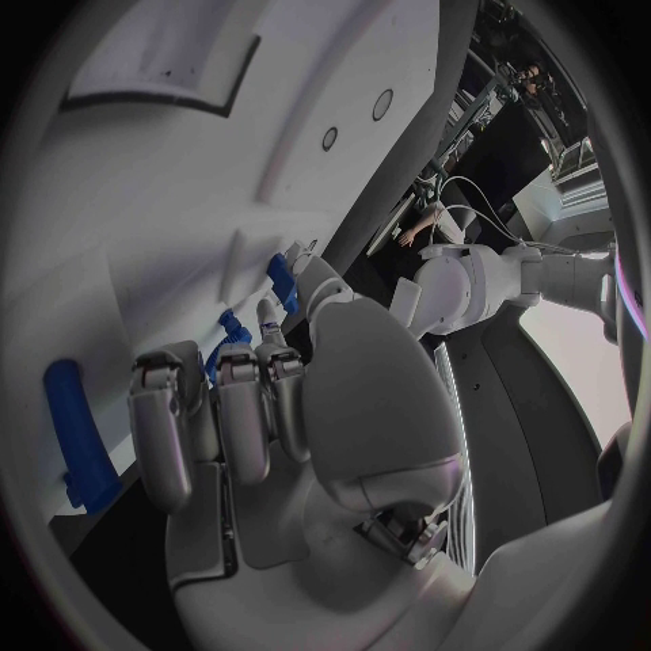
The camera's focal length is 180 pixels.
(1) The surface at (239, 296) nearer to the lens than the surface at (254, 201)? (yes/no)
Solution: No
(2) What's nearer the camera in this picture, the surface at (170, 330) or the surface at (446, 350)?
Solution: surface at (170, 330)
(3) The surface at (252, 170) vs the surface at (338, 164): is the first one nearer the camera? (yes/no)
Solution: Yes
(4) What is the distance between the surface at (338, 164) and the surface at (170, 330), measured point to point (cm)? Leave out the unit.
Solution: 14.0
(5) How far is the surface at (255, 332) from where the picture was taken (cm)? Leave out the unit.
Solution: 24.8
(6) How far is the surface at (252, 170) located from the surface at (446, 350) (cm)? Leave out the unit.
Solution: 347.8
